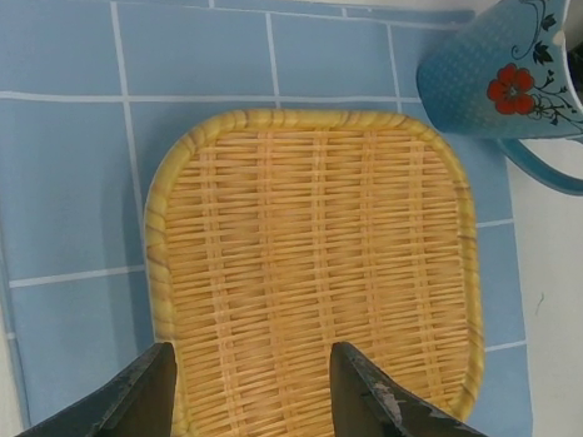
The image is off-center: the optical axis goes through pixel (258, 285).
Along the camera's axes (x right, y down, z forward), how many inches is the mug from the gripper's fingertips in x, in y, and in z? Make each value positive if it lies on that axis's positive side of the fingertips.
(4.8, -4.7, 4.8)
